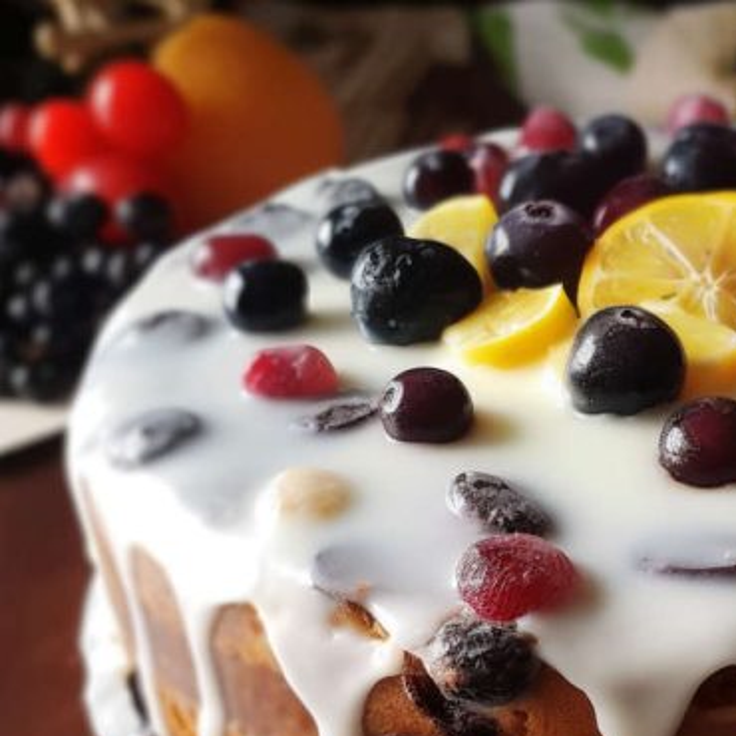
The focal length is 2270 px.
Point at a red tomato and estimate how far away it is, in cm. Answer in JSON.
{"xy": [138, 108], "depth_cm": 65.3}
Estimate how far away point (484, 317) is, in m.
0.485
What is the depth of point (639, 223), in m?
0.489
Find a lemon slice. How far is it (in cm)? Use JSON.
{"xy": [699, 251], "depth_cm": 48.5}
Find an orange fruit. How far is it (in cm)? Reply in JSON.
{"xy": [243, 116], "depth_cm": 67.5}
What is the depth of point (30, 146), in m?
0.675
